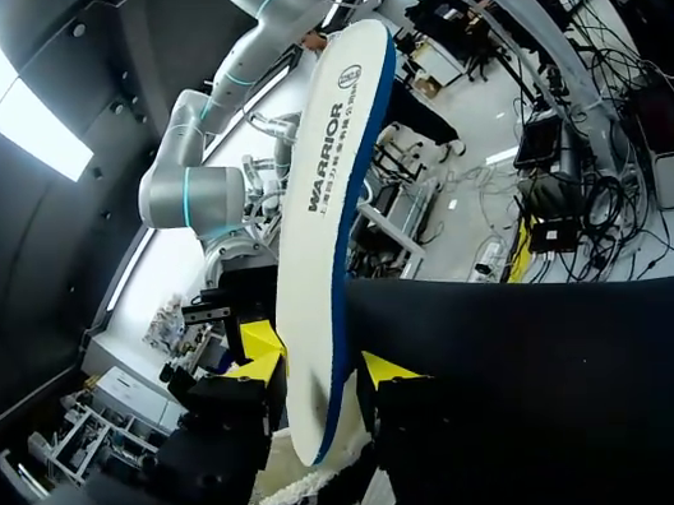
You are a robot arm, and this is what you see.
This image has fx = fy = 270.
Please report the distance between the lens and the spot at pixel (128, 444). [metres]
1.84
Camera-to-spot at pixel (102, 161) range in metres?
2.38
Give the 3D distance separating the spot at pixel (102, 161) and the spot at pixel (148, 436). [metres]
3.67
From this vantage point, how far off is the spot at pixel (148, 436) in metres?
2.21
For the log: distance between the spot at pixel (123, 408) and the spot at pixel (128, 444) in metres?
0.63
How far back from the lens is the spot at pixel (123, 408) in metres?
2.30
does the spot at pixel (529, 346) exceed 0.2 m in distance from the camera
no
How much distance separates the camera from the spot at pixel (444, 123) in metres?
1.96
